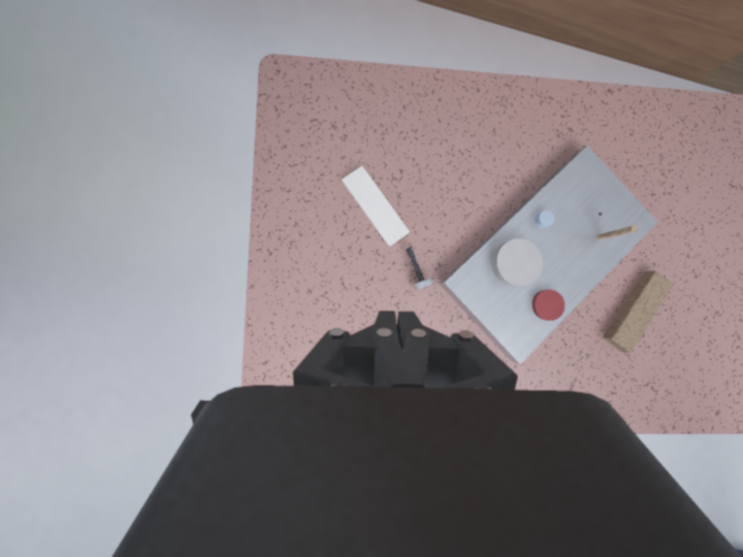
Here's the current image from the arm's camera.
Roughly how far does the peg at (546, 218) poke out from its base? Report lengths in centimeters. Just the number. 0.9
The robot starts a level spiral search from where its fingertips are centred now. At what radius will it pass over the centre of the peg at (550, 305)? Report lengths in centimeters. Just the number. 18.3
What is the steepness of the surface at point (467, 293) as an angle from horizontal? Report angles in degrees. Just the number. 0
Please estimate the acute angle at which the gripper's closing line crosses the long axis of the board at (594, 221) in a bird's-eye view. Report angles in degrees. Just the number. 44
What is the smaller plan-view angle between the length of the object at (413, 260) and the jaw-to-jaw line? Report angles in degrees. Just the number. 67
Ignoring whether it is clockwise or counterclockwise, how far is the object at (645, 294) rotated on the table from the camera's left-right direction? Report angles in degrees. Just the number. 53
